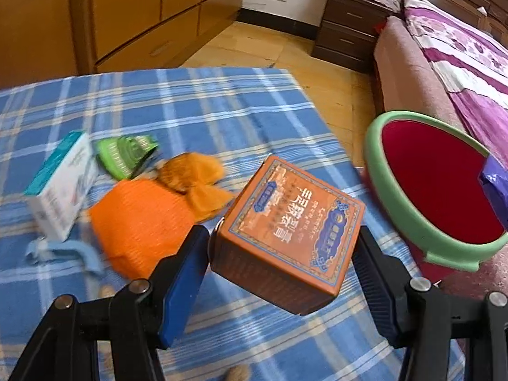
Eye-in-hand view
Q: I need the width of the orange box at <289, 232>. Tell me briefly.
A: Close to 4.7 cm.
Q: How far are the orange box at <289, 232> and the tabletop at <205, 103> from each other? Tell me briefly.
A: ~28.9 cm
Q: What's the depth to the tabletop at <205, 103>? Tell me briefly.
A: Depth: 34.7 cm.
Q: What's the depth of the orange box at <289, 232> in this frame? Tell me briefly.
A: I'd estimate 9.5 cm.
